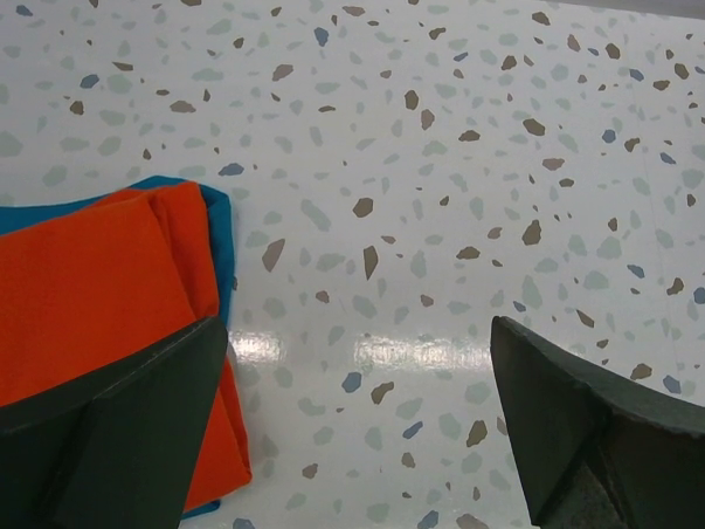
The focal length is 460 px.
In gripper-forward terms, how far away is the orange cloth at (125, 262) from the tips?
a) 0.10 metres
b) 0.06 metres
a)
In this picture, the orange cloth is left of the gripper or right?
a) right
b) left
b)
